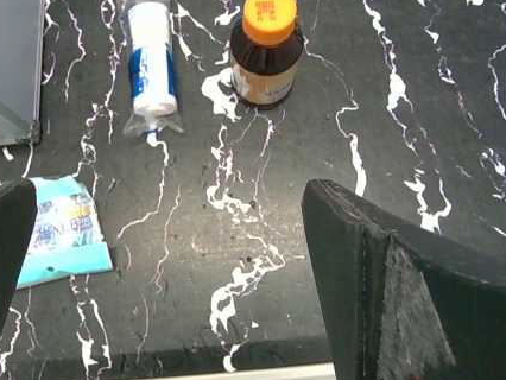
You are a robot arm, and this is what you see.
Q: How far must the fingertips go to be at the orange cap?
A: 0.141 m.
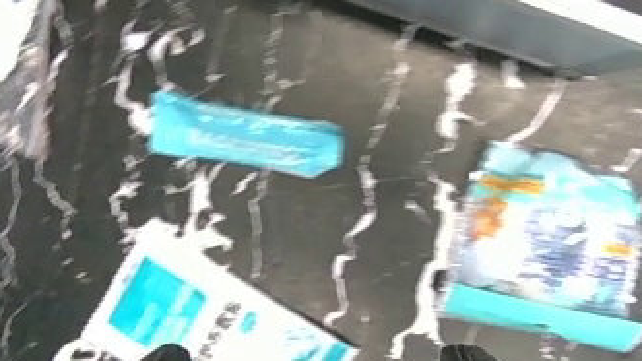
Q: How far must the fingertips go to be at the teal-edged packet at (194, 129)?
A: 0.177 m.
